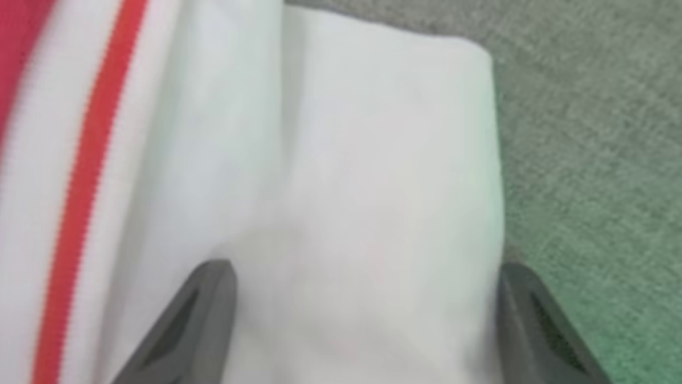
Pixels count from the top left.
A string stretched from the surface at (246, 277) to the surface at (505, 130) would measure 5 cm.
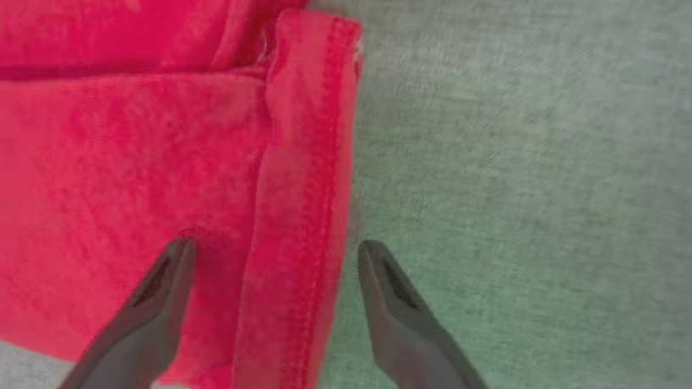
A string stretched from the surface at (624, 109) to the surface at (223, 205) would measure 10 cm.
